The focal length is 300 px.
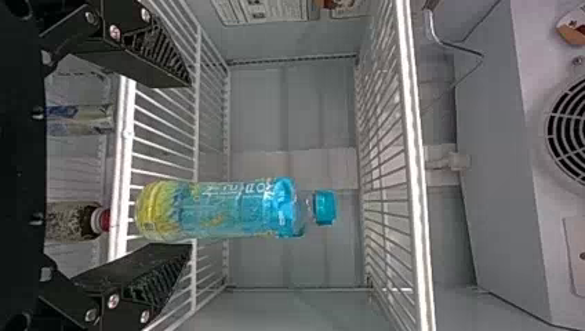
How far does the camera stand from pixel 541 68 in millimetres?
404

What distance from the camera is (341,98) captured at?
64.5 cm

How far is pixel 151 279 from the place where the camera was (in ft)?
0.45

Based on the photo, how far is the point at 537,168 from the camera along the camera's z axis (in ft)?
1.29

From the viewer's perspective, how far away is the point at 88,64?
2.055ft

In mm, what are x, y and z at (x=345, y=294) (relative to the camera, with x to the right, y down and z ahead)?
(87, 235, 538)

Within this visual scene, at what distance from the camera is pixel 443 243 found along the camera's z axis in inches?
23.22

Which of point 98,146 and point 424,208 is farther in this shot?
point 98,146

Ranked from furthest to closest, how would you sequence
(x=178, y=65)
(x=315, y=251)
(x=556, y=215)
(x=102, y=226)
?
(x=315, y=251) → (x=102, y=226) → (x=556, y=215) → (x=178, y=65)

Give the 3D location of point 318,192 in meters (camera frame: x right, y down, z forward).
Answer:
(0.022, 0.030, 0.315)

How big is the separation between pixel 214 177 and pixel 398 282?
0.36 metres

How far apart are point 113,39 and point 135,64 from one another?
0.02m

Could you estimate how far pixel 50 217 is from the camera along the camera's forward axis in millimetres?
486

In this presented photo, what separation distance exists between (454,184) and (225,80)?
20.33 inches

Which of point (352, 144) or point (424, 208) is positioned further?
point (352, 144)

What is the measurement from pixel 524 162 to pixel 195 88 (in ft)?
1.62

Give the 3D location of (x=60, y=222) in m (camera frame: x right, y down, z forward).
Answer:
(-0.383, 0.095, 0.480)

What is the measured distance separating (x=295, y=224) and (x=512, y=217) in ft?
1.14

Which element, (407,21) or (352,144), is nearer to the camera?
(407,21)

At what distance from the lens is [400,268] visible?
1.150 ft

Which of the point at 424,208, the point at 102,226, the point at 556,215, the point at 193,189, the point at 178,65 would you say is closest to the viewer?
the point at 178,65

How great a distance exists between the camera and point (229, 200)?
30.0 centimetres

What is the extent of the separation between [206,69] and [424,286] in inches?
18.49
